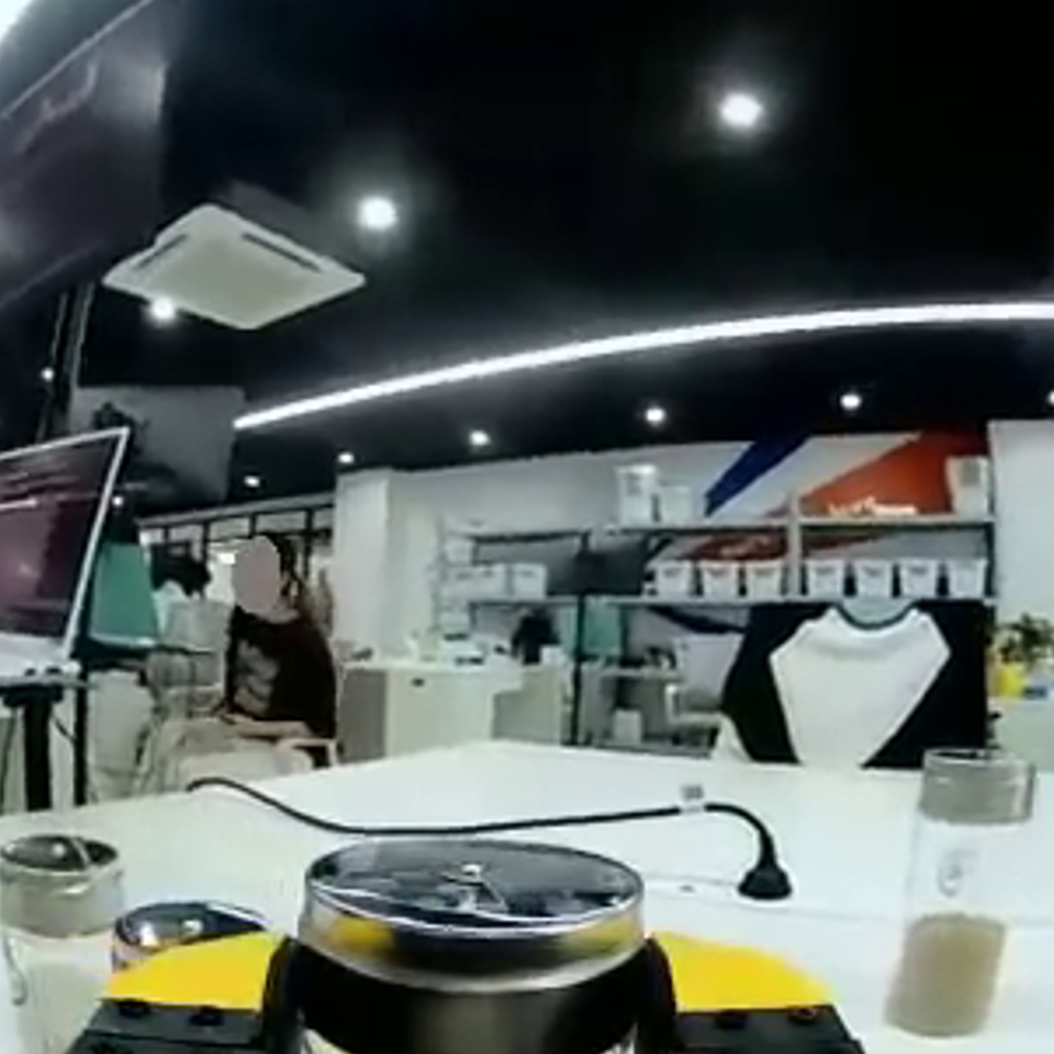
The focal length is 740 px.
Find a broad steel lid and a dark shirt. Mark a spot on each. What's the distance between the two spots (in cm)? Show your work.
Broad steel lid: at (481, 915), depth ~ 9.5 cm
Dark shirt: at (278, 660), depth ~ 230.2 cm
Difference across the image ~ 62.0 cm
Depth difference = 230.2 - 9.5 = 220.7 cm
Straight-line distance = sqrt(difference across the image**2 + depth difference**2) = sqrt(62.0**2 + 220.7**2) = 229.2 cm
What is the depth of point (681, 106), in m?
2.276
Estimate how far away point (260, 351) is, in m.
4.556
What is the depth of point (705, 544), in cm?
528.3
